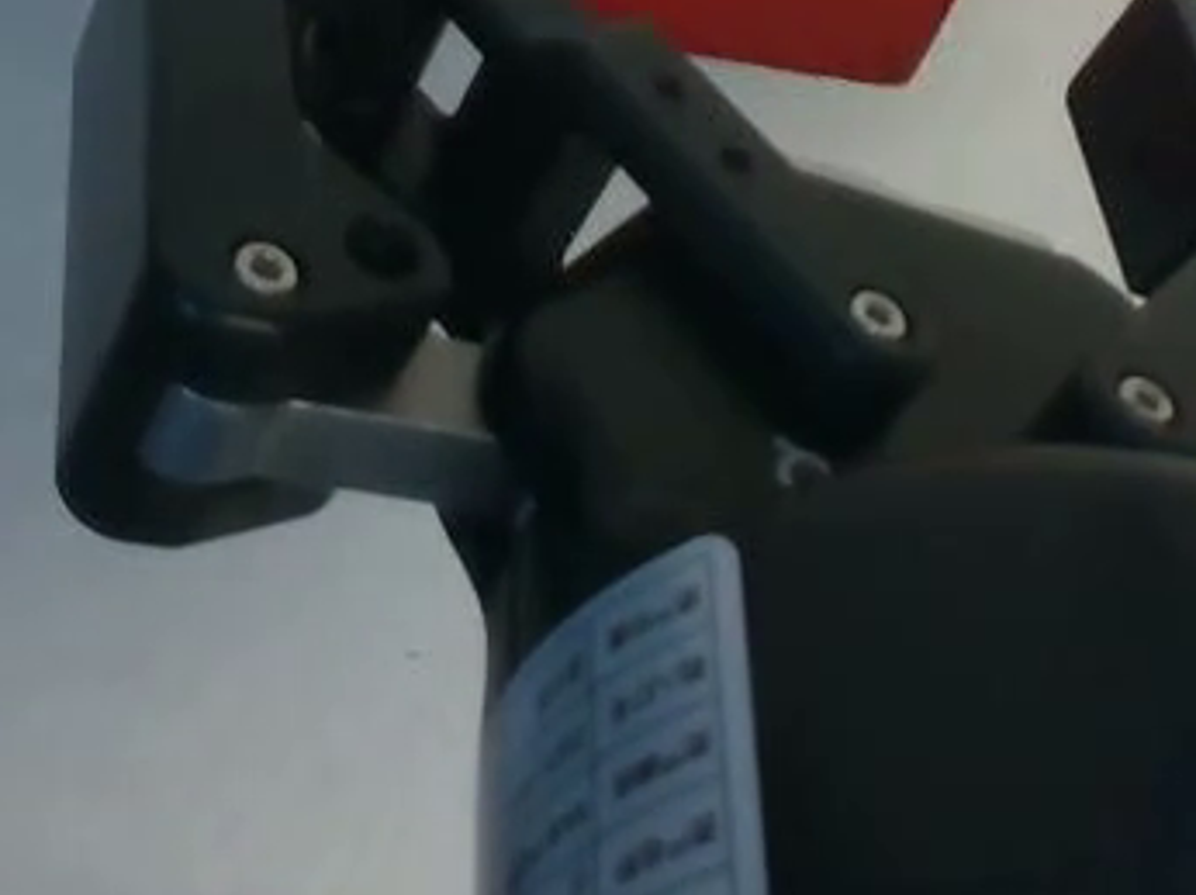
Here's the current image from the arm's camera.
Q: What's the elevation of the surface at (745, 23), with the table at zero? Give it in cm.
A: 5.8 centimetres
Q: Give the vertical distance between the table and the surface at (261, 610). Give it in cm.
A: 0.0 centimetres
